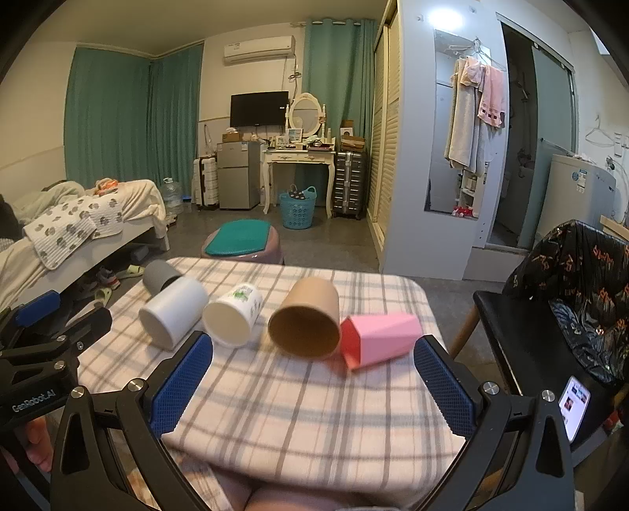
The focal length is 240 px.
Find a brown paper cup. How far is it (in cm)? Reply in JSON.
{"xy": [304, 329], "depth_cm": 32.9}
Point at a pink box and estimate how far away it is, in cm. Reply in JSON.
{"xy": [370, 337], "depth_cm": 25.7}
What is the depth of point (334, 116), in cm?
238.5
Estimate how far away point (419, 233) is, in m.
1.37
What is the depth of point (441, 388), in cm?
7.6
